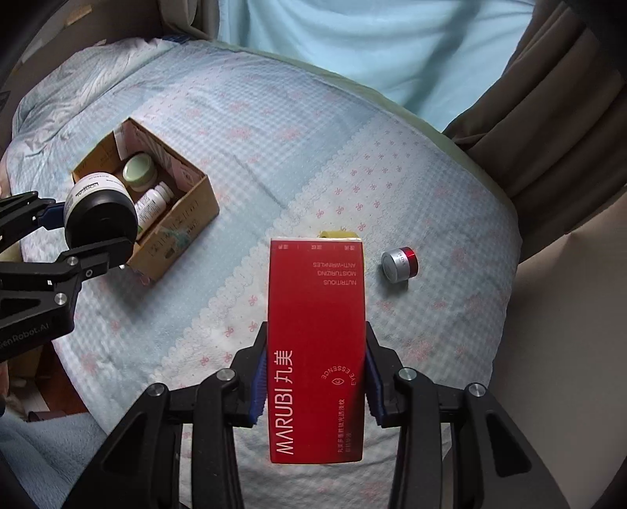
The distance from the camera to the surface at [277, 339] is 8.8 centimetres.
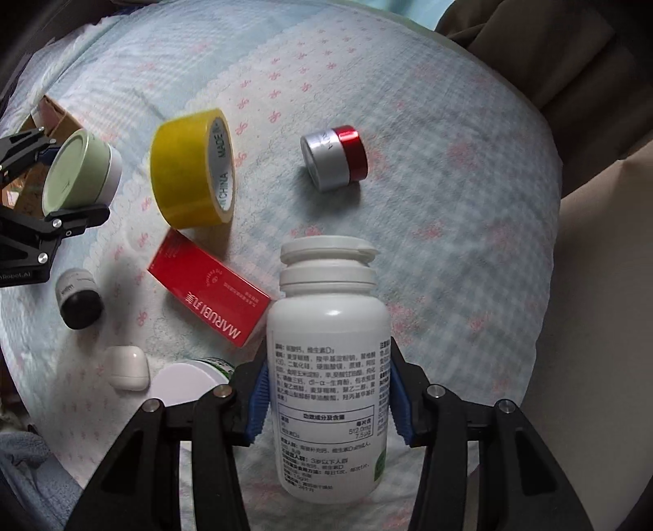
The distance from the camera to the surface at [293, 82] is 23.8 centimetres.
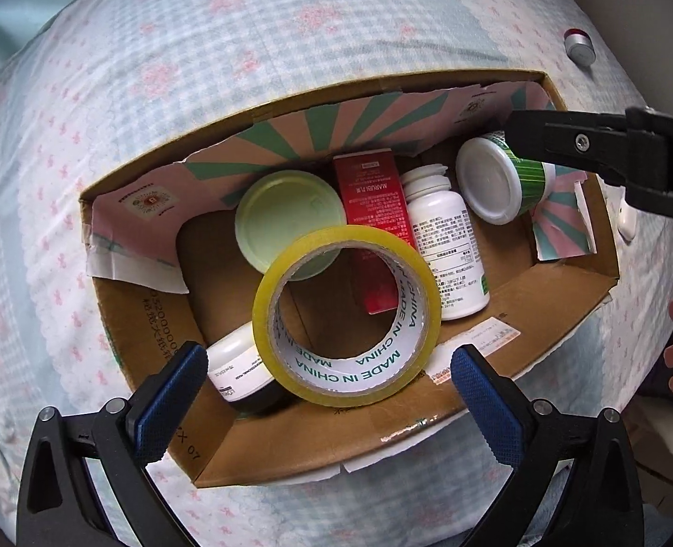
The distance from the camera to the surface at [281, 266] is 12.8 centimetres.
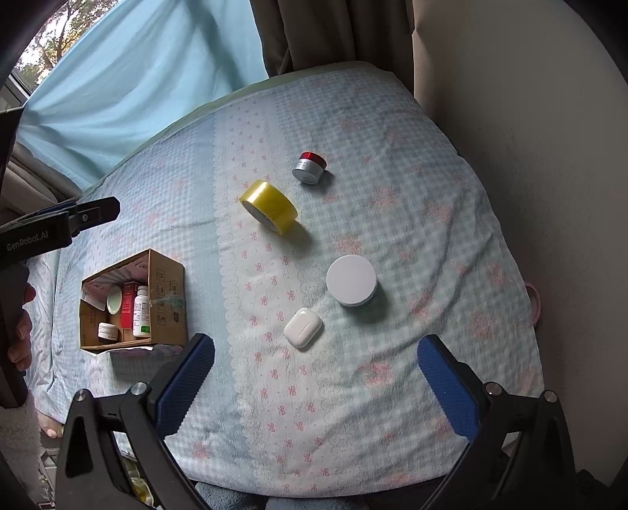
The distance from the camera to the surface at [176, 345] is 36.1 centimetres.
